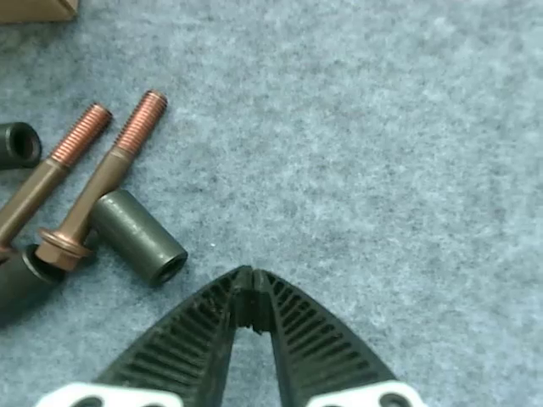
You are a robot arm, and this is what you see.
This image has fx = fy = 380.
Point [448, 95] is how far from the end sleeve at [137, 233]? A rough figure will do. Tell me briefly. Estimated: 0.13 m.
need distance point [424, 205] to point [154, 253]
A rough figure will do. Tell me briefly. Estimated: 0.10 m.
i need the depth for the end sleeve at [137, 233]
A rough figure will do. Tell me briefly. 0.13 m.
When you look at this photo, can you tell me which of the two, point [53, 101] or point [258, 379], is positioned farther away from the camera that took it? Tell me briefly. I'd go with point [53, 101].
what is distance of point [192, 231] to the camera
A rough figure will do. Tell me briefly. Close to 0.14 m.
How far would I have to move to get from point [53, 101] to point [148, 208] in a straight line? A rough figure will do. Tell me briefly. They're about 0.06 m apart.
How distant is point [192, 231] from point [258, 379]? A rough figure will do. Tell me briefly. Around 0.06 m.
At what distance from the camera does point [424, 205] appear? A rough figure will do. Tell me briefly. Somewhere near 0.14 m.
